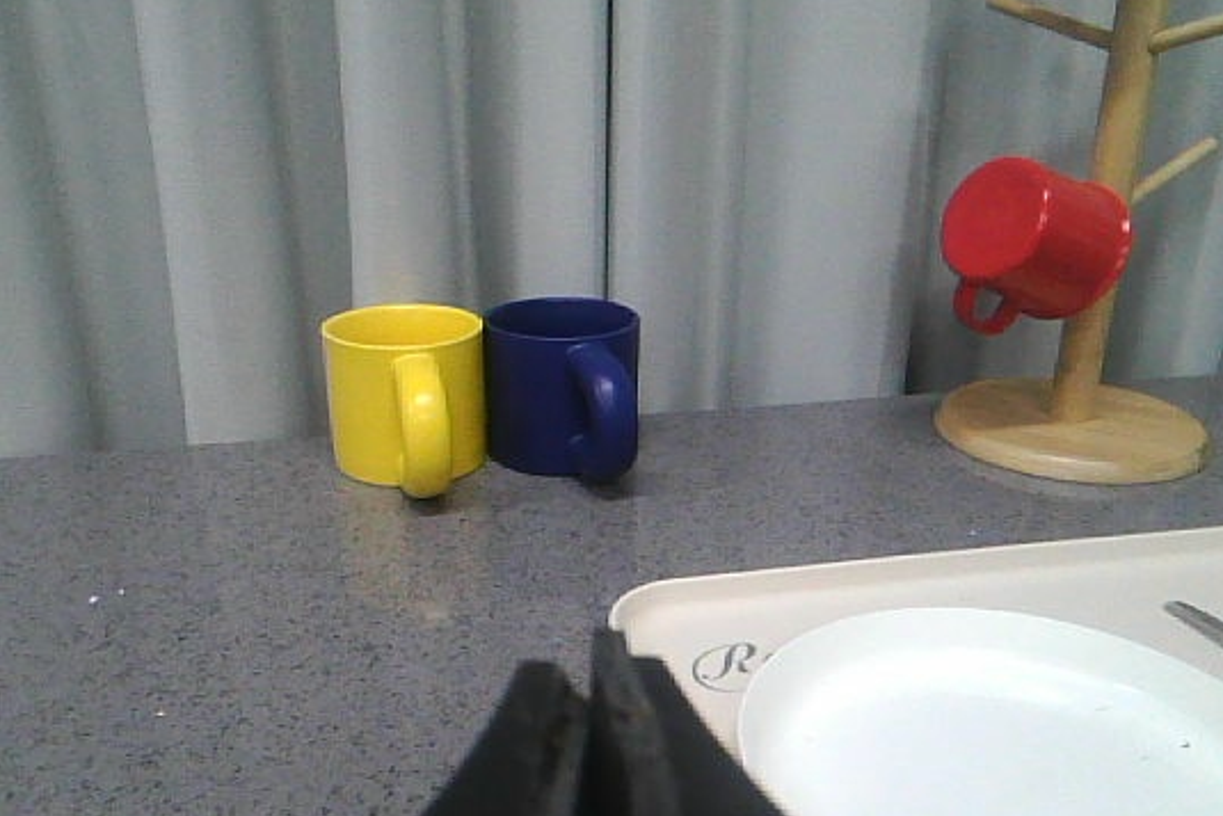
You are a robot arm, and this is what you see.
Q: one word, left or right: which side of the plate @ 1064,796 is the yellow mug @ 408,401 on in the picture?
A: Left
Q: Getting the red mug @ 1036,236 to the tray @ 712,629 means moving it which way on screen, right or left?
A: Left
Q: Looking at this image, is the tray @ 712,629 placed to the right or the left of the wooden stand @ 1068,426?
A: Left
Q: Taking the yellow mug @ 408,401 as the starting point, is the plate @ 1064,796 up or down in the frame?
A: Down
